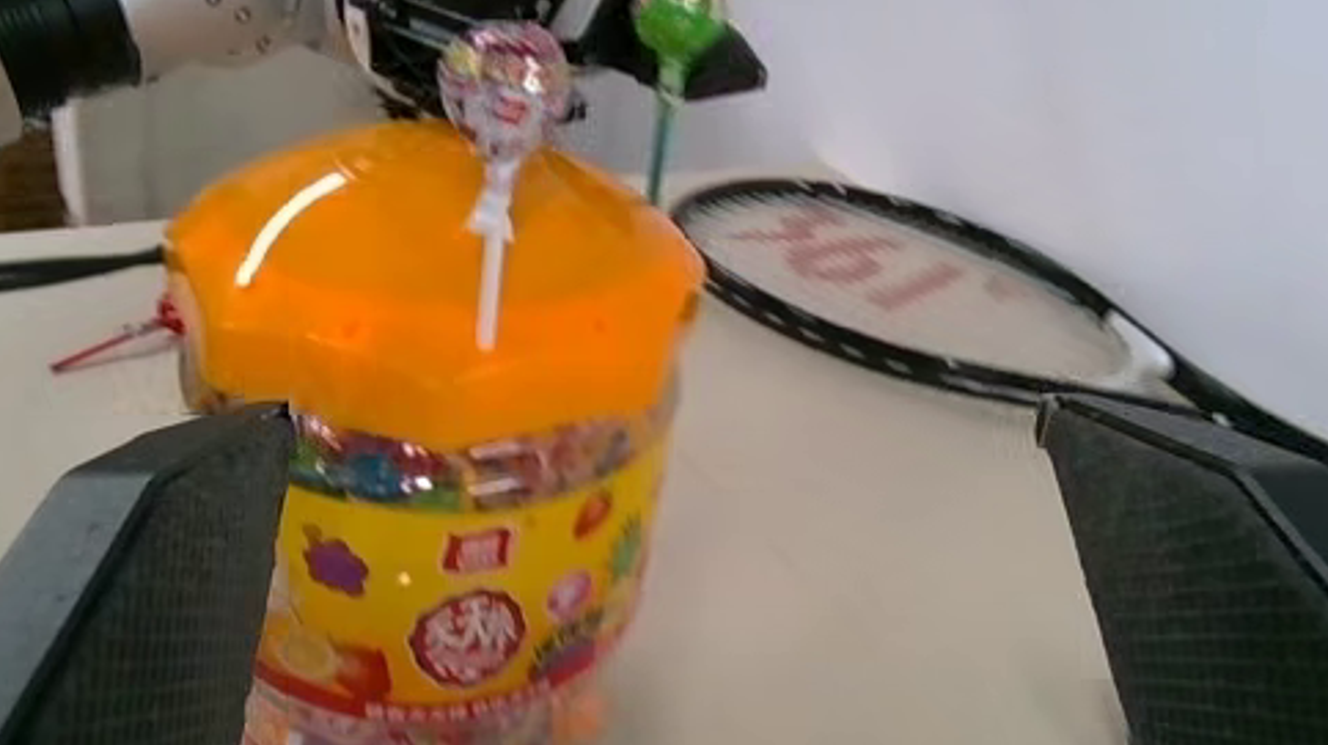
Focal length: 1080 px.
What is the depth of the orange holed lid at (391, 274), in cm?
27.3
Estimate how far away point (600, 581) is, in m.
0.308
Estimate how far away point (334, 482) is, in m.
0.260
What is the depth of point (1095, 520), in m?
0.092
